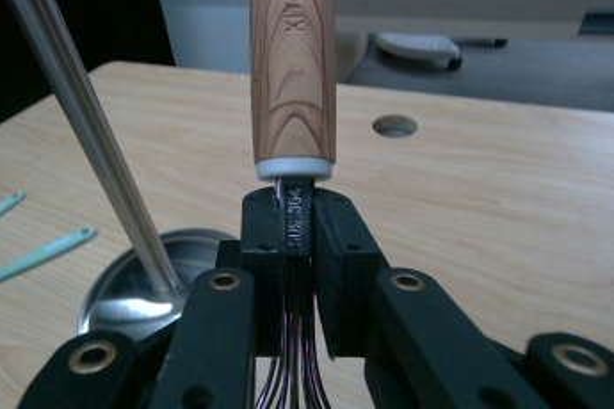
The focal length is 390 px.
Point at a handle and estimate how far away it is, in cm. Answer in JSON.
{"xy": [290, 4], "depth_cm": 9.9}
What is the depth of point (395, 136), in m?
0.43
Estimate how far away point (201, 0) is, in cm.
158.0
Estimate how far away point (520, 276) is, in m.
0.28
